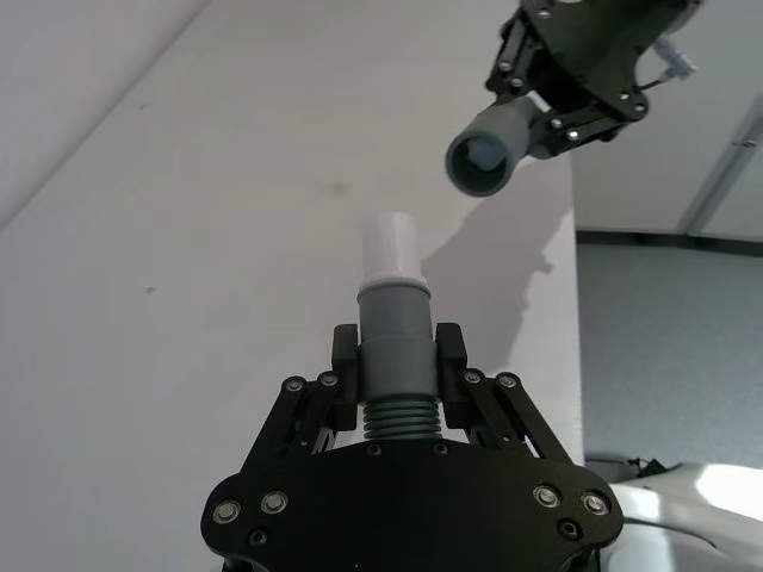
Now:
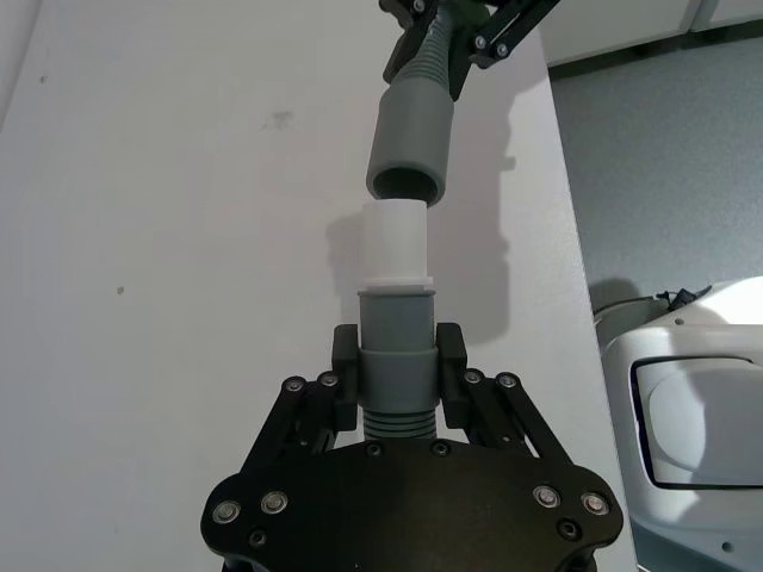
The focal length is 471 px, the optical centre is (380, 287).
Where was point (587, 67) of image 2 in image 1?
[594, 240]
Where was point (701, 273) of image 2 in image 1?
[673, 451]
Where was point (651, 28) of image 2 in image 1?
[654, 223]
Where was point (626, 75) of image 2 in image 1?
[627, 256]
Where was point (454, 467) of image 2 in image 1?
on the gripper
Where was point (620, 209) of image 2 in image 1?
[605, 370]
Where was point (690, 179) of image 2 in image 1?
[672, 361]
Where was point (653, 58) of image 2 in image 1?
[653, 249]
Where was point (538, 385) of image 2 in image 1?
hidden
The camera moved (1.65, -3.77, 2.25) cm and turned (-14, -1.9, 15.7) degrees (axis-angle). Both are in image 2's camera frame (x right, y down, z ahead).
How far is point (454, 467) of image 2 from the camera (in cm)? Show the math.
In image 1: it moves with the camera, so can't triangulate
Estimated depth ~ 11.6 cm
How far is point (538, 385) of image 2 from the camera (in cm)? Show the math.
In image 1: hidden, so can't triangulate
Estimated depth ~ 26.6 cm
